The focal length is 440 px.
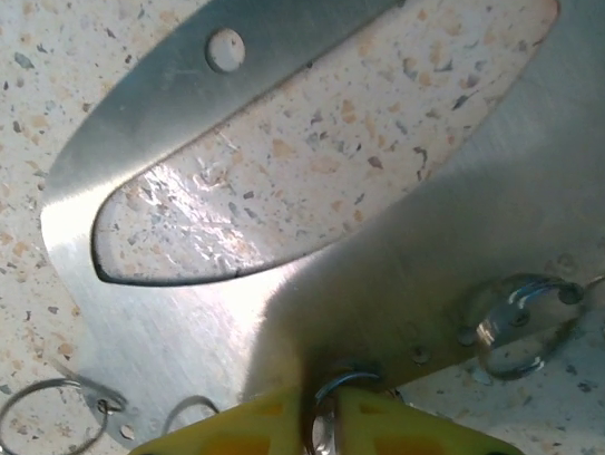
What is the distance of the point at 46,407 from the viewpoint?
0.378ft

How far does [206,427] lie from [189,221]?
0.140ft

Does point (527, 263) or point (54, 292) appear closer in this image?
point (527, 263)

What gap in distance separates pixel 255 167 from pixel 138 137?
26 millimetres

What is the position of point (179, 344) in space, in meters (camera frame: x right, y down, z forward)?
(-0.029, 0.028, 0.103)

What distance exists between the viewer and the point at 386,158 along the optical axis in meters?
0.084

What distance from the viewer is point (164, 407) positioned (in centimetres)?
10.8

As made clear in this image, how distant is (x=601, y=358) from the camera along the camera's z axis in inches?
3.34

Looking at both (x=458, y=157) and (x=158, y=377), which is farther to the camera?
(x=158, y=377)

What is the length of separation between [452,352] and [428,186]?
0.118 feet

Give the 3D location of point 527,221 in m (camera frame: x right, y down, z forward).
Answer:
(0.043, -0.001, 0.082)

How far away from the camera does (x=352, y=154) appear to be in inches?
3.36

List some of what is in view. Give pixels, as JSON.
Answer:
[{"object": "small wire ring", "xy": [325, 415]}, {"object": "keyring", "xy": [104, 407]}]

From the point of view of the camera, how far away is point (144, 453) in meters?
0.064

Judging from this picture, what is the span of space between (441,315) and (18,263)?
0.100 m

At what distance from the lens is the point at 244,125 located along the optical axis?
8.8 centimetres

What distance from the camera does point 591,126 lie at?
76mm
